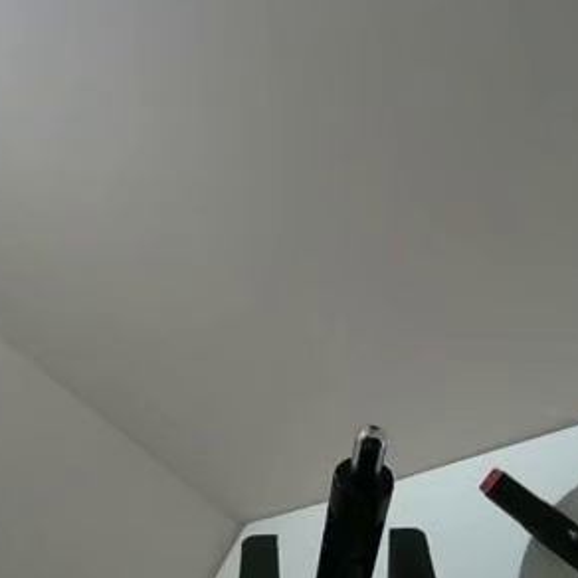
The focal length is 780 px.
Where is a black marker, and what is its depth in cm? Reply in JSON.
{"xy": [361, 478], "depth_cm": 15.0}
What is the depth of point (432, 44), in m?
0.45
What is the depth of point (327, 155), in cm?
54.9
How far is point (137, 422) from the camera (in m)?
1.03
